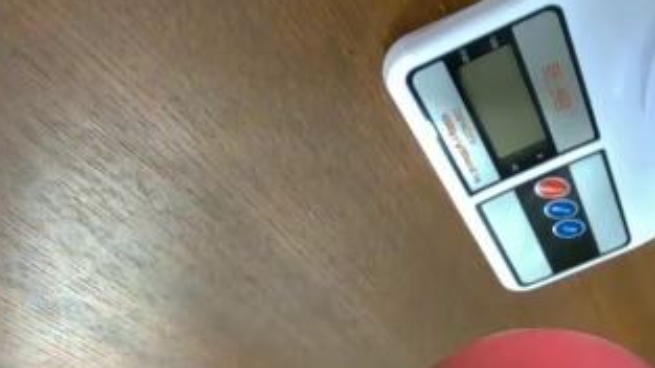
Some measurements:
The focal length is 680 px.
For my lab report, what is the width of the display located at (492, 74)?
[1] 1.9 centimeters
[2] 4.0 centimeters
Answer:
1
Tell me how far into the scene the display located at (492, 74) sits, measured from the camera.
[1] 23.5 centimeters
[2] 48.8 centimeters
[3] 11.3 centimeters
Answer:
1
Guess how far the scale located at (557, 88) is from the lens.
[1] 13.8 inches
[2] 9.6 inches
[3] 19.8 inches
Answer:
2
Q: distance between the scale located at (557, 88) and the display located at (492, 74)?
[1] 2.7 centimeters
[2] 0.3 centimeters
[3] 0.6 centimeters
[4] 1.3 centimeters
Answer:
1
